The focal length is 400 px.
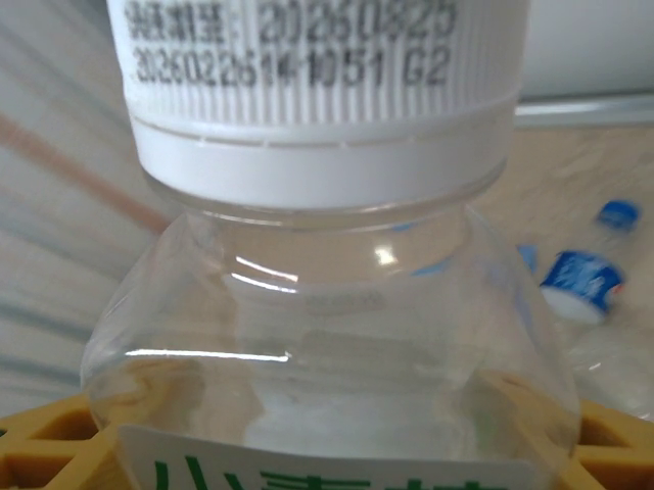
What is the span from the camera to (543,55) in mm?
515

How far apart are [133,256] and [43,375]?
0.761 feet

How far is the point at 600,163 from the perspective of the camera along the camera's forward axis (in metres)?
0.436

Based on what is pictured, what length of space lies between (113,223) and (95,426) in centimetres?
70.6

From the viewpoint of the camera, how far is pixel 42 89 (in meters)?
0.585

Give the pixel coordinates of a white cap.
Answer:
(317,112)

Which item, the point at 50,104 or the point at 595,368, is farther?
the point at 50,104

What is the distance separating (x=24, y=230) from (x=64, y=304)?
0.135 m

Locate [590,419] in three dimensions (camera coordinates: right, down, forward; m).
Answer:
(0.046, 0.030, 0.069)

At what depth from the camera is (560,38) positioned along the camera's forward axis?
0.486 m

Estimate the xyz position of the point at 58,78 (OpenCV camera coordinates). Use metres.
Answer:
(-0.399, -0.247, 0.599)

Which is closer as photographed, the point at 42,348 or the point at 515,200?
the point at 515,200

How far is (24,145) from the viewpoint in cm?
57.8

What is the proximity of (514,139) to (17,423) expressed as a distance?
1.786 feet

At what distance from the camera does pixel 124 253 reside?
71.9 cm

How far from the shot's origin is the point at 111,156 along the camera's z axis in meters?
0.679

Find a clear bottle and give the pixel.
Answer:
[317,337]

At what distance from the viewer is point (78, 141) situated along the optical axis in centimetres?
63.3

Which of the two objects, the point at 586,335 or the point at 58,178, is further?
the point at 58,178
